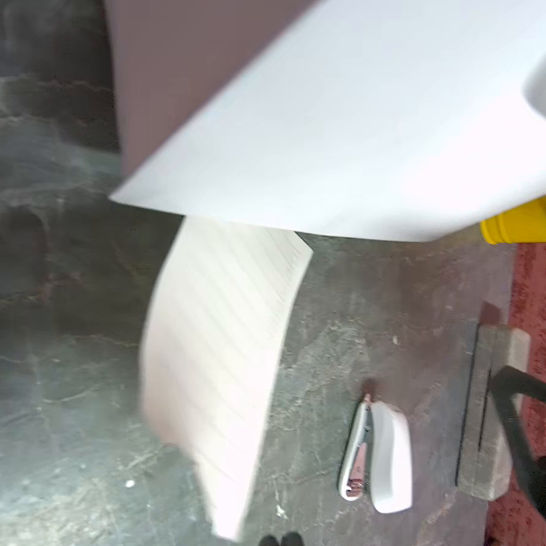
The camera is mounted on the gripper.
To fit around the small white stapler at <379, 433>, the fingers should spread 40 mm.
